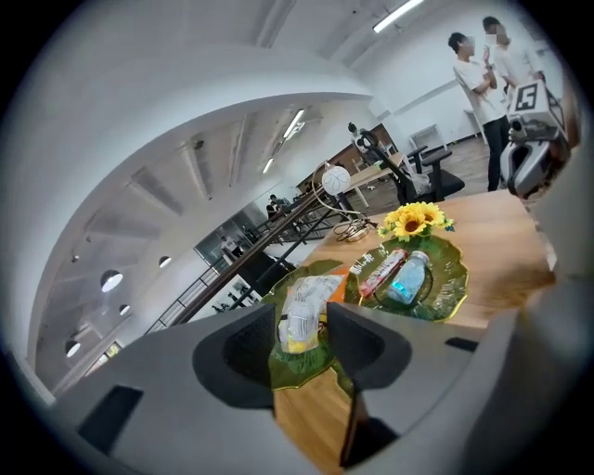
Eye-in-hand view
Operator: If I'm looking through this camera, how far away is the wrapped bar seen at 380,270? Report lengths in meters. Leave out the unit.
Robot: 0.2
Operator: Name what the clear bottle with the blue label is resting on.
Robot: A green leaf-shaped plate
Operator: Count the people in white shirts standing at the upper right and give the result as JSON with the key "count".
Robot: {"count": 2}
Operator: Is the sunflowers seen at 415,220 farther from the camera than pixel 356,121, or is it the other way around?
Robot: pixel 356,121
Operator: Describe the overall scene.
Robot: A gripper reaches over a wooden table holding green plates with packaged items and some yellow flowers. Behind it is a bright indoor space with white walls, ceiling lights, a dark railing and an office chair. A few people are in the background.
Operator: Give the 3D distance separating the small bottle seen at 407,277 and pixel 307,186. Report lengths in meters. Leave out the unit.
Robot: 5.5
